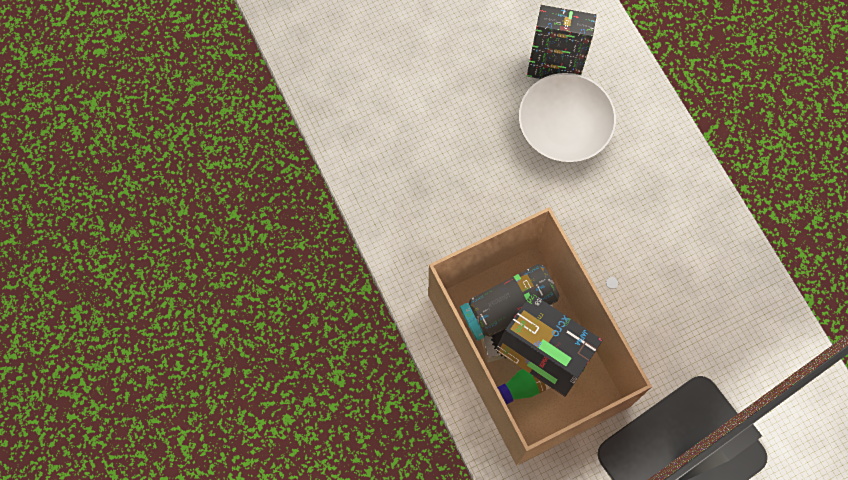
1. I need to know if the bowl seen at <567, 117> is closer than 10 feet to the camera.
Yes.
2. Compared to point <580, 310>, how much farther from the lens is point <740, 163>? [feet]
3.8
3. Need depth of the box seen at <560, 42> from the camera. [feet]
5.7
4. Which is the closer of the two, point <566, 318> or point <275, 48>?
point <566, 318>
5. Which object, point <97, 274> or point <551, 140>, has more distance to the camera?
point <97, 274>
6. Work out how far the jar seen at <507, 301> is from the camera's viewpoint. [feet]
5.3
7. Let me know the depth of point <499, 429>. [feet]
5.5
